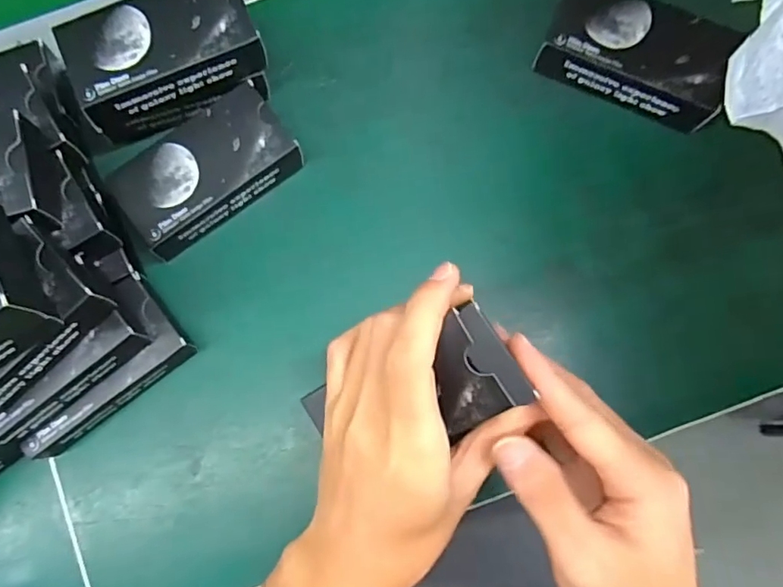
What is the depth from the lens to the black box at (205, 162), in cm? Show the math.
Edge pixels: (123, 228), (280, 120)
Physical size across the line of sight ≈ 11.3 cm
Size in the image = √((280 − 123)² + (228 − 120)²) = 191 px
Focal length ≈ 540 px
Depth = focal length × physical size ÷ size in the image = 540 × 11.3 ÷ 191 = 31.9 cm
